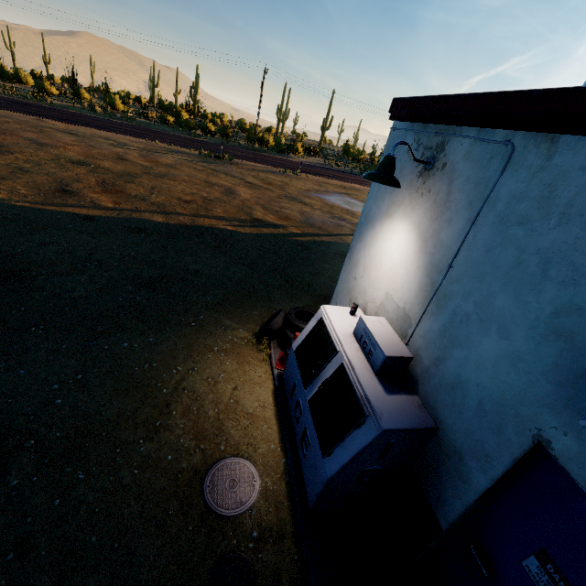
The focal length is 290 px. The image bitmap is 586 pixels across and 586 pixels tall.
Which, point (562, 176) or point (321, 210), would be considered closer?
point (562, 176)

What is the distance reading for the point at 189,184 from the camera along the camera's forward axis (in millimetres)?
15219

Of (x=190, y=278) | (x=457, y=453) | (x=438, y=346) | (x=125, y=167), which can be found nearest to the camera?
(x=457, y=453)

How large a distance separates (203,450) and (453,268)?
3630mm

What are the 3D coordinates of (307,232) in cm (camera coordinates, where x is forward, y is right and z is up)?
(1274, 62, 265)

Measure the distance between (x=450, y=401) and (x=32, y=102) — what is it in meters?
40.5

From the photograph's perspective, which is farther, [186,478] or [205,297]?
[205,297]

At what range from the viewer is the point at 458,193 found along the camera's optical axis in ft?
9.47

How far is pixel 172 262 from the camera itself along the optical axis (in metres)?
7.94

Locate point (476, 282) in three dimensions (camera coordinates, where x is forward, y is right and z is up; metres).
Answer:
(2.58, 1.62, 0.09)

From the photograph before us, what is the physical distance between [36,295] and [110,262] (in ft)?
5.75

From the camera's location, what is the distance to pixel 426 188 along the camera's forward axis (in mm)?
3342

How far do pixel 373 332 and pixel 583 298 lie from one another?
72.5 inches

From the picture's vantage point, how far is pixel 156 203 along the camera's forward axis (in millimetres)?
11758

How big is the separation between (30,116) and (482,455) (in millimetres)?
30678

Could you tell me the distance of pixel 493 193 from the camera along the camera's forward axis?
8.24 feet

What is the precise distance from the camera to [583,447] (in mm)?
1762

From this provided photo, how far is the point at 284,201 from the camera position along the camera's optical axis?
1644 cm

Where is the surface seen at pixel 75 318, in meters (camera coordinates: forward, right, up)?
(5.48, -4.06, -0.47)

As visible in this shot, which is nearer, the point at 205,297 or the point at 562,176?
the point at 562,176

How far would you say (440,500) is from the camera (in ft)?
8.88

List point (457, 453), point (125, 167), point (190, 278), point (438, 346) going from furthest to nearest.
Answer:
point (125, 167)
point (190, 278)
point (438, 346)
point (457, 453)

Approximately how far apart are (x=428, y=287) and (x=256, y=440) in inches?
116
